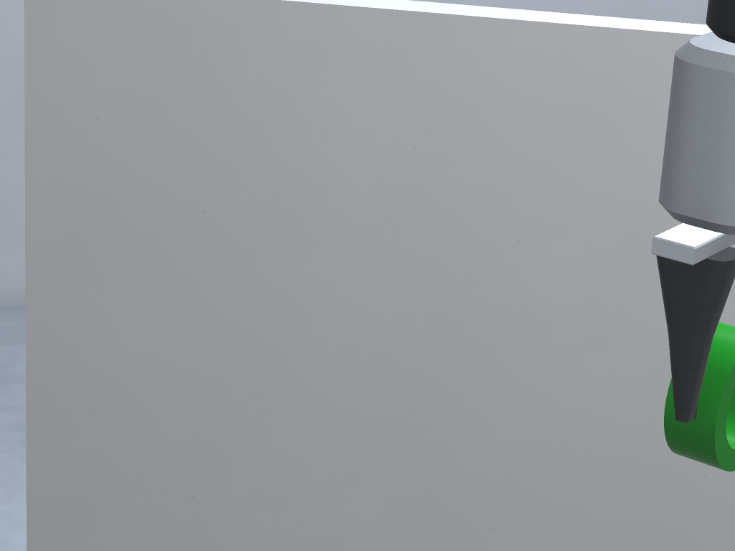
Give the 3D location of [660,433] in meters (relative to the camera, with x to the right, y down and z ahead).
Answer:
(0.123, 0.067, 0.821)

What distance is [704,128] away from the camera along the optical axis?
1.970 ft

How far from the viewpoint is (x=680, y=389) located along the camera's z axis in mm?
632

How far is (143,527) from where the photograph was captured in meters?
0.869

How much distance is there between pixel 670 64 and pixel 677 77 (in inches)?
6.57

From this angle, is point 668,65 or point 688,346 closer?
point 688,346

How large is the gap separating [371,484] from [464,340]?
79mm

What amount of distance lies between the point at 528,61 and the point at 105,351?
22.3 cm

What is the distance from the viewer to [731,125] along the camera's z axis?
595 millimetres

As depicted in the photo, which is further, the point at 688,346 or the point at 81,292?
the point at 81,292

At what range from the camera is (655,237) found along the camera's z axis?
0.605 m

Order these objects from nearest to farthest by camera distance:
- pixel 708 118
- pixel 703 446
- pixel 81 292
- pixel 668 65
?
pixel 708 118 → pixel 703 446 → pixel 668 65 → pixel 81 292

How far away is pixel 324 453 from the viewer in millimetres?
845

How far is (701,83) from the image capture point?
0.597 m

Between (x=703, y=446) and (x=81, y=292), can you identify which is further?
(x=81, y=292)

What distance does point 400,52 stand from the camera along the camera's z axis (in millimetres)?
781

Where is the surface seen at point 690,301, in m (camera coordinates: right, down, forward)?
(0.102, 0.008, 0.616)

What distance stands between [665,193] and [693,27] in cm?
17.7

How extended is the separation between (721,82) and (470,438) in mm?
280

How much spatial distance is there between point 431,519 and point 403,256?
0.121 meters

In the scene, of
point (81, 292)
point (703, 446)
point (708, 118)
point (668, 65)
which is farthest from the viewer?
point (81, 292)

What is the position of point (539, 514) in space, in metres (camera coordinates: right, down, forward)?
(0.074, 0.103, 0.841)

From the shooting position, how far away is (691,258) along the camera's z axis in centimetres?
59.9
